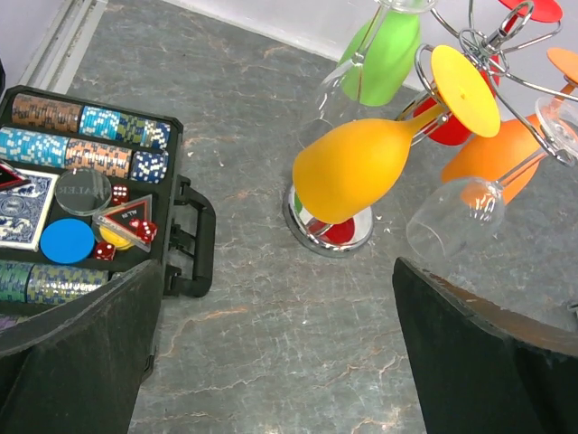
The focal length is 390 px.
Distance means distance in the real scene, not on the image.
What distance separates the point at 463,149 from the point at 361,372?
307 millimetres

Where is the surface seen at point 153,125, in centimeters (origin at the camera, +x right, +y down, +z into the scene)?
(-17.1, -11.5, 48.9)

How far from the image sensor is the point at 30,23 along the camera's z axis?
1.812 feet

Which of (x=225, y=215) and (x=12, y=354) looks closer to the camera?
(x=12, y=354)

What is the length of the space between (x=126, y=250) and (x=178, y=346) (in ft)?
0.407

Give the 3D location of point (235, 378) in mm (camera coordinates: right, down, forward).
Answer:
(-62, 187, 450)

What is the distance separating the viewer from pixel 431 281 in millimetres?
115

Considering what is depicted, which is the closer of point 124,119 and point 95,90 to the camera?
point 124,119

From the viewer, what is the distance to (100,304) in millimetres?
98

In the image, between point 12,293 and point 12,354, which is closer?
point 12,354

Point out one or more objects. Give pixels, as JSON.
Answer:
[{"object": "opaque yellow wine glass", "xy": [352, 167]}, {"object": "clear wine glass", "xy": [461, 212]}]

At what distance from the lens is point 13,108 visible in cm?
43.7

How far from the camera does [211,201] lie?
54.7 cm

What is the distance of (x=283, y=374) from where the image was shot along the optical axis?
0.472 metres

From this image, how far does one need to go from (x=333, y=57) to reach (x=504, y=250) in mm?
499

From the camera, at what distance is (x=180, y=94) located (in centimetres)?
61.2

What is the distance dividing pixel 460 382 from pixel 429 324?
0.067 ft

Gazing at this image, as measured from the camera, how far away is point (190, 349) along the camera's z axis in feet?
1.467
